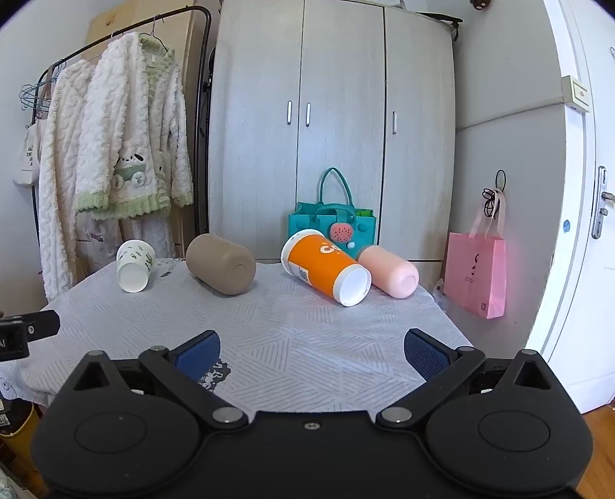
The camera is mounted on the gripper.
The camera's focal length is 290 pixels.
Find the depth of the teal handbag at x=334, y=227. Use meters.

Approximately 0.931 m.

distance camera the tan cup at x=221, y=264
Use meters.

Depth: 0.377 m.

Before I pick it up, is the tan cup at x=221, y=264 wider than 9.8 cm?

No

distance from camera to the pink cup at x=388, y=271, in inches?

I'd estimate 16.3 in.

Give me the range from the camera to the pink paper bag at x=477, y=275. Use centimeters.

86.9 cm or so.

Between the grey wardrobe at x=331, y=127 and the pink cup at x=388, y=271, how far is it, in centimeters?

About 83.0 cm.

